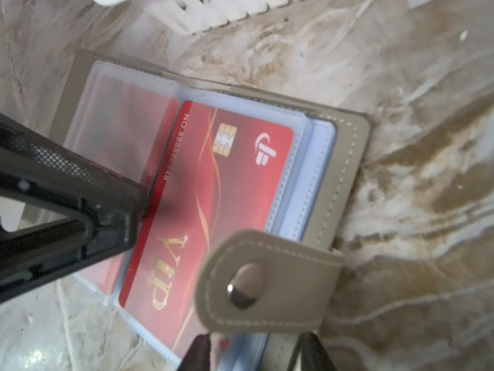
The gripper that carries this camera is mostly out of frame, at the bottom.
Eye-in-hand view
how much do we shift the wrist sideways to center the fingers on the grey card holder at [349, 172]
I need it in centimeters. -> Right by 3.0cm
In the wrist image, what vertical offset does the grey card holder at [349, 172] have from the end effector's pointing axis? I need it in centimeters. -> Up by 4.4cm
Compute the distance along the gripper's forward axis from the finger tips to the grey card holder at [349, 172]. I need it in centimeters. -> Around 2.9cm
What vertical correction in the tool frame aligns the tool tip with the red VIP credit card at [204, 200]? I need it in centimeters. -> Up by 3.0cm
sideways offset the red VIP credit card at [204, 200] vs gripper
I need it in centimeters. -> Left by 2.1cm
